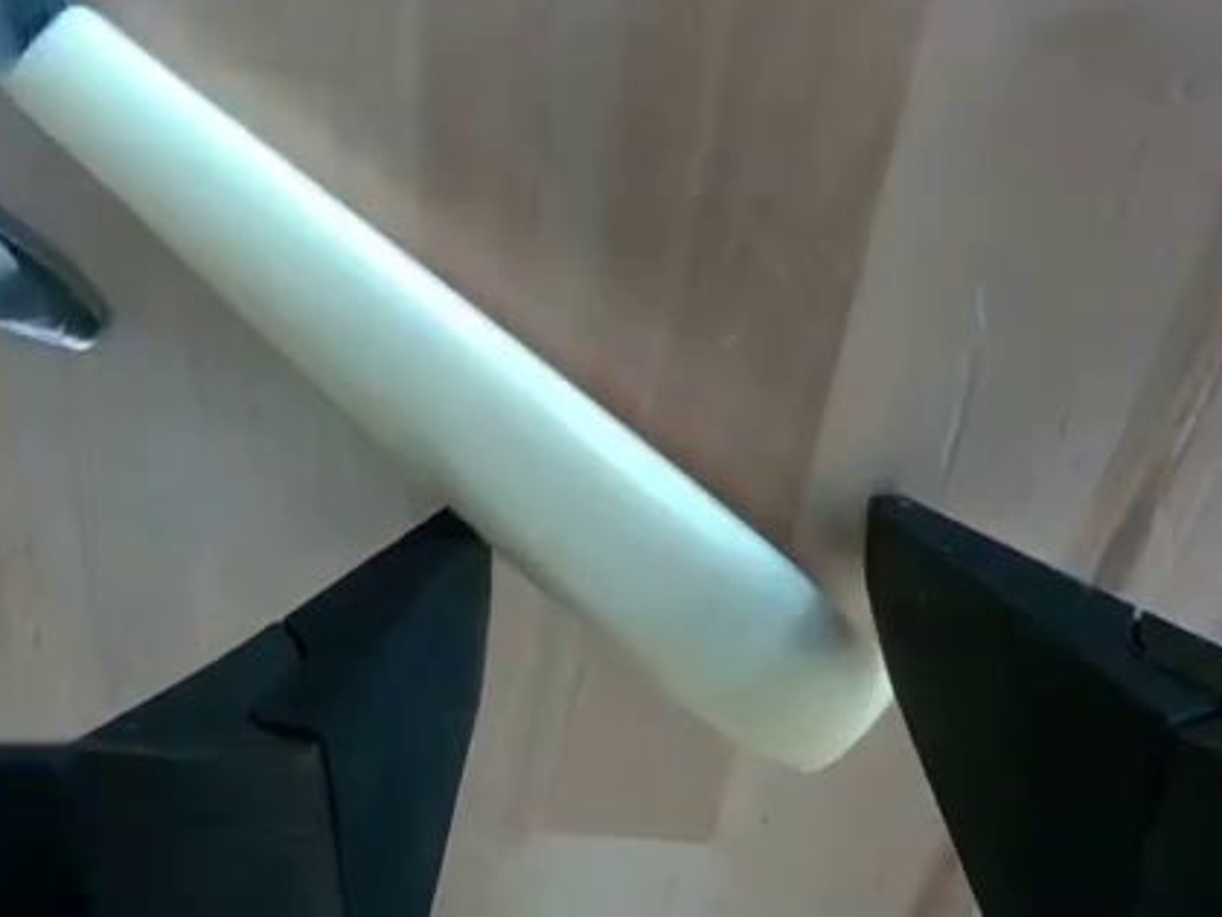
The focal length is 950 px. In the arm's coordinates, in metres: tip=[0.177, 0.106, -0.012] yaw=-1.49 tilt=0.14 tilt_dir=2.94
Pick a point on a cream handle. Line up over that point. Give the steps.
Cream handle: pixel (565, 490)
Going straight down, the gripper lands at: (701, 549)
Gap right in the image ≈ -0.014 m
Gap up in the image ≈ 0.015 m
Image right, in the arm's axes = (cos(yaw), sin(yaw)) = (cos(-1.49), sin(-1.49)) = (0.081, -0.997)
Image up, in the arm's axes = (-sin(yaw), cos(yaw)) = (0.997, 0.081)
Move = gap right × image right + gap up × image up = -0.014 × (0.081, -0.997) + 0.015 × (0.997, 0.081) = (0.014, 0.015) m
Goal = tip + move = (0.177, 0.106) + (0.014, 0.015) = (0.191, 0.121) m
Distance to move = √(0.014² + 0.015²) = 0.021 m
Lined up before the move (within 0.02 m)? 0.021 ≥ 0.02, so no
